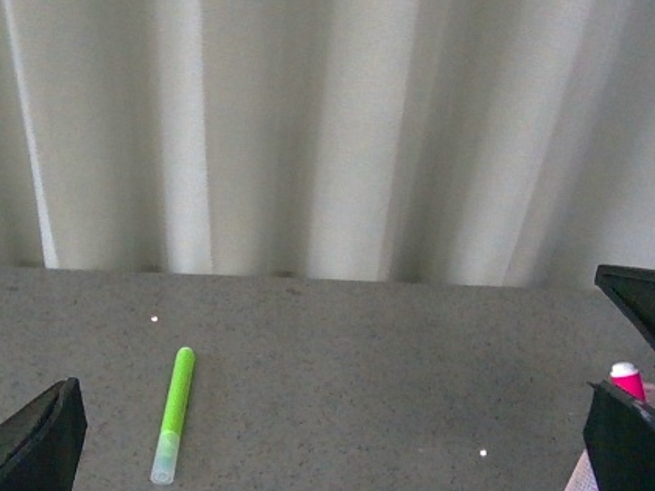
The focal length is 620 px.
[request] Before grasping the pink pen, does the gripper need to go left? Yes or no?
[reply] No.
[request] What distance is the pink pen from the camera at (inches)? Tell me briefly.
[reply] 12.4 inches or so.
